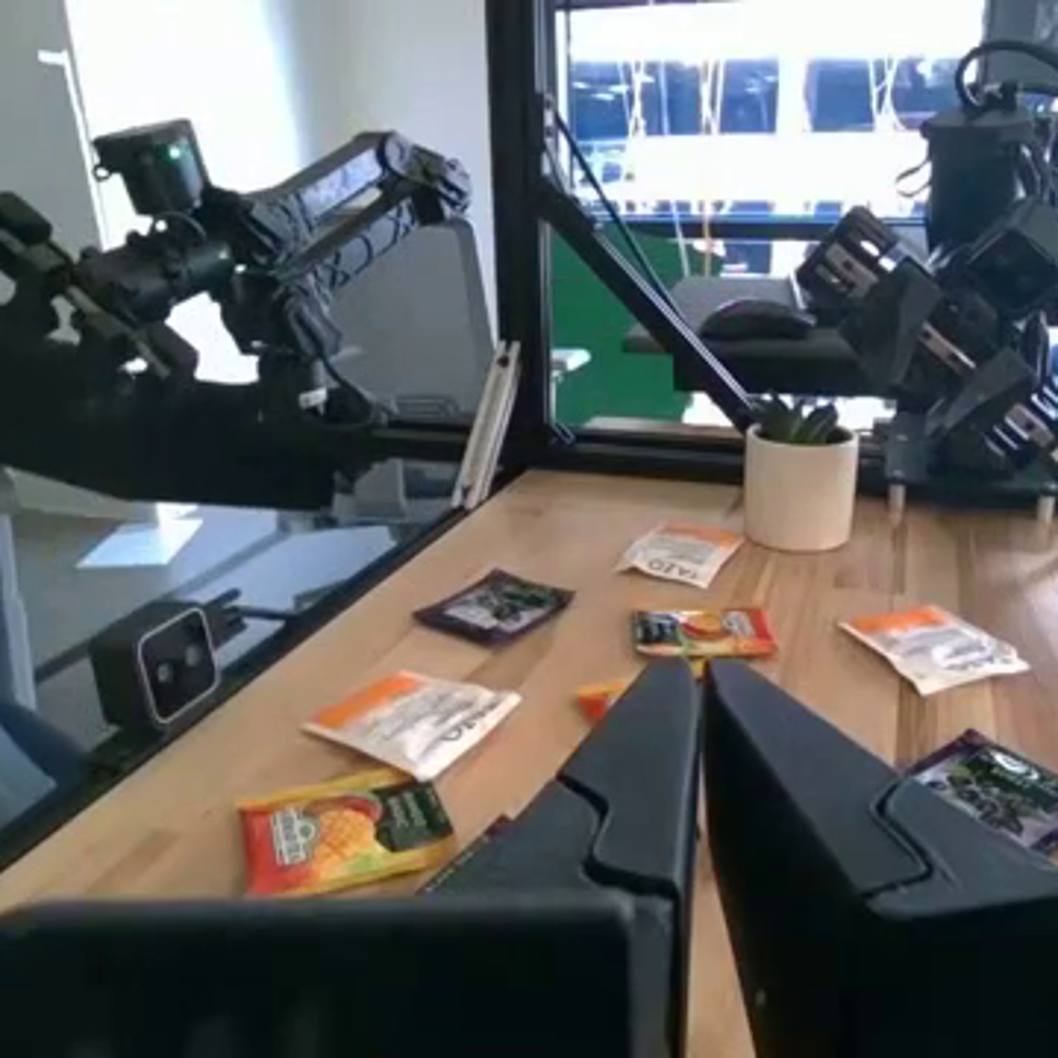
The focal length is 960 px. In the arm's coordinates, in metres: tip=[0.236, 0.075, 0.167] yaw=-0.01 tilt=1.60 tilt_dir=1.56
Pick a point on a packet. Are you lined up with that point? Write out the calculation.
Packet: at (351, 833)
Going straight down, the gripper lands: below the picture
Offset right in the picture ≈ -0.120 m
Offset up in the picture ≈ 0.213 m
Picture right, in the arm's axes = (cos(yaw), sin(yaw)) = (cos(-0.01), sin(-0.01)) = (1.000, -0.010)
Picture up, in the arm's axes = (-sin(yaw), cos(yaw)) = (0.010, 1.000)
Move = offset right * picture right + offset up * picture up = -0.120 * (1.000, -0.010) + 0.213 * (0.010, 1.000) = (-0.118, 0.214) m
New position = tip + move = (0.236, 0.075) + (-0.118, 0.214) = (0.118, 0.289) m
Length of the move = sqrt((-0.118)^2 + 0.214^2) = 0.244 m
Lined up (within 0.02 m)? 0.244 >= 0.02, so no
